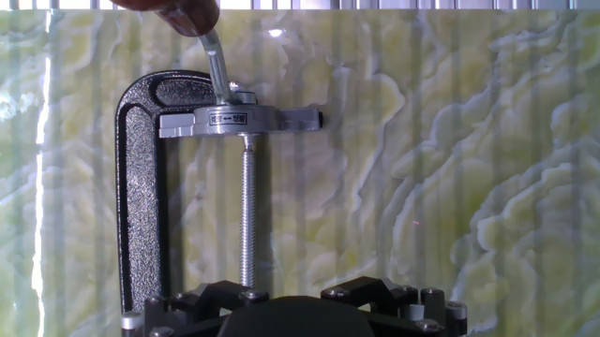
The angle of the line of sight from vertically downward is 1 deg.
